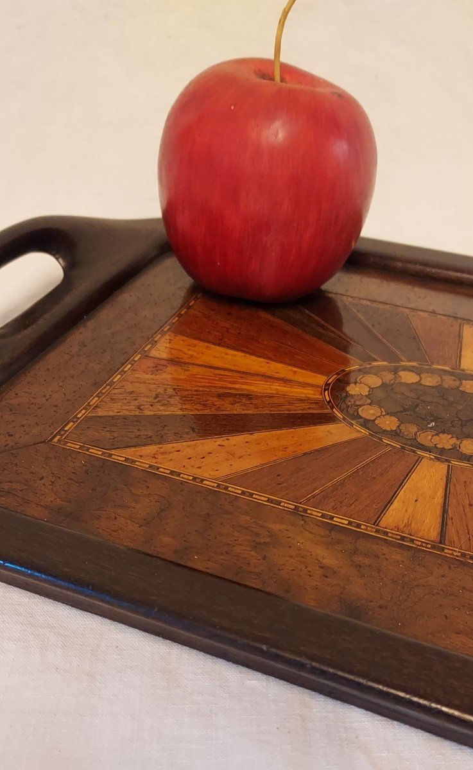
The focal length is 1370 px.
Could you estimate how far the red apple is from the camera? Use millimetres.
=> 440 millimeters
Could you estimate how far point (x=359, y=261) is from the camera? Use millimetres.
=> 511 millimeters
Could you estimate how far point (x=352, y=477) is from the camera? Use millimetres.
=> 384 millimeters
